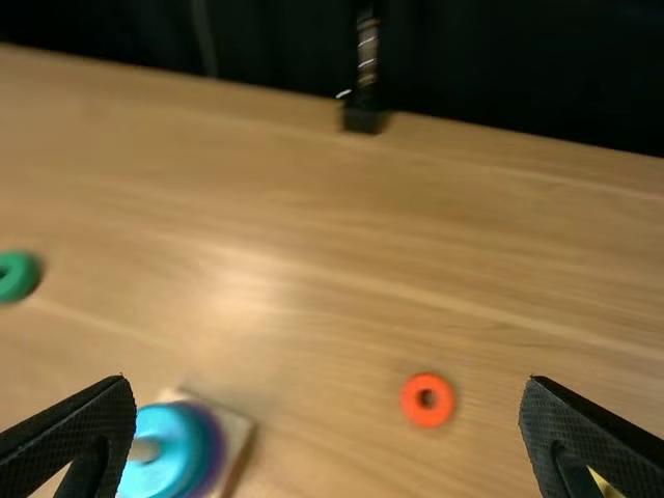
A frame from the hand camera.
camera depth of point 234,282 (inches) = 16.2
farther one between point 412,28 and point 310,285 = point 412,28
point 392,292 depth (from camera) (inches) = 15.5
